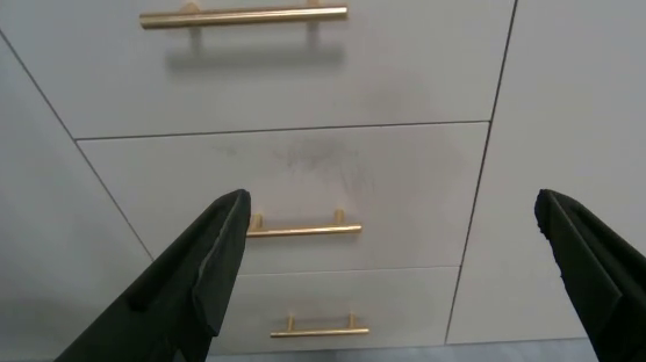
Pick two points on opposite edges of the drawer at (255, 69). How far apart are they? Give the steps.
Physical size ≈ 36.7 cm
Edge pixels: (28, 69), (499, 69)
Size in pixels = 499 − 28 = 471 px
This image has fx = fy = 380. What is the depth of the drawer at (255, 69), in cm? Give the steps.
Depth = focal length × physical size ÷ size in pixels = 380 × 36.7 ÷ 471 = 29.6 cm
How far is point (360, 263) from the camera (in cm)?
48.2
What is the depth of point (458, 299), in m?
0.556
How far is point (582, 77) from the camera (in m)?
0.306
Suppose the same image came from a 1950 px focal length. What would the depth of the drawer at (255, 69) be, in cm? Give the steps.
Depth = focal length × physical size ÷ size in pixels = 1950 × 36.7 ÷ 471 = 151.9 cm
